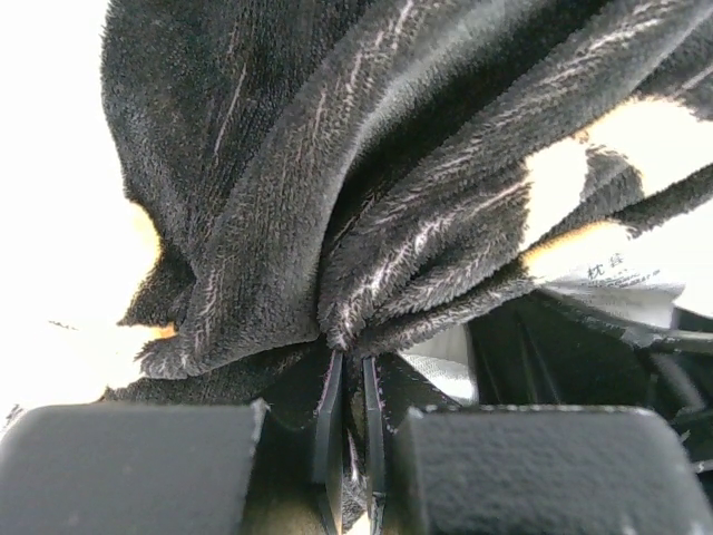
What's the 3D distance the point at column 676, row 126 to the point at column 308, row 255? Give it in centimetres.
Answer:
8.3 cm
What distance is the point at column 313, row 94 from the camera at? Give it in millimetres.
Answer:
96 mm
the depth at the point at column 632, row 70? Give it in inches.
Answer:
3.4 in
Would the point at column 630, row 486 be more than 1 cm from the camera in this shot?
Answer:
Yes
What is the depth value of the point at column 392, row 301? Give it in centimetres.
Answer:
10.6 cm
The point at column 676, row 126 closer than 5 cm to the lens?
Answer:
No
